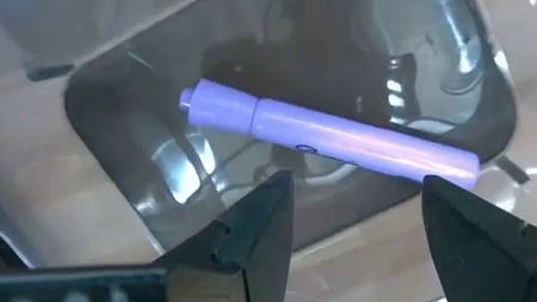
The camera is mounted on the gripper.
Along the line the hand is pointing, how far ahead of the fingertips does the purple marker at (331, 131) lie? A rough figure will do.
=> Along the tool axis, the purple marker at (331, 131) sits beyond the tool tip by 5 centimeters.
